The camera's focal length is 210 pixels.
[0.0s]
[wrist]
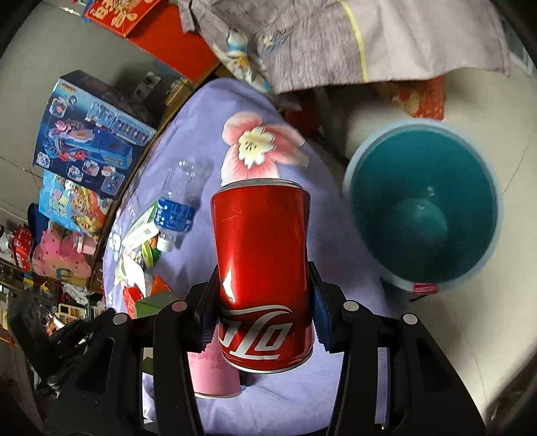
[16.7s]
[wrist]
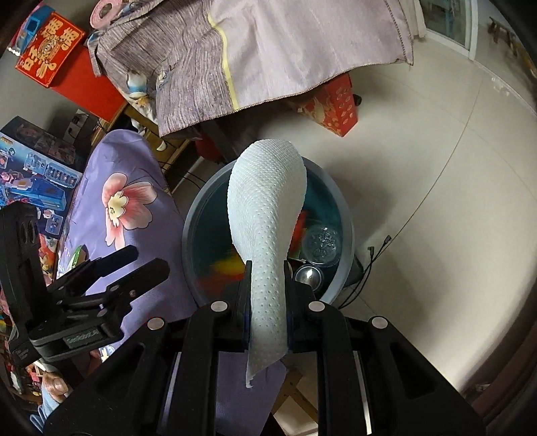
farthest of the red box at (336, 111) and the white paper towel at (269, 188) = The red box.
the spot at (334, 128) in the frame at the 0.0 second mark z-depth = 24.8 in.
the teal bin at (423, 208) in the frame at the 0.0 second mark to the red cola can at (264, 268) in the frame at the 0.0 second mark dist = 16.3 in.
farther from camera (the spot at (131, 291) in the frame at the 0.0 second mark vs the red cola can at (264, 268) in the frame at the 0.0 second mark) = The spot at (131, 291) in the frame at the 0.0 second mark.
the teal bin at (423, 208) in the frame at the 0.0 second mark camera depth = 13.2 in.
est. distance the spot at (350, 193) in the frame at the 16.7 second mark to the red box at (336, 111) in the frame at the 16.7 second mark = 10.8 in.
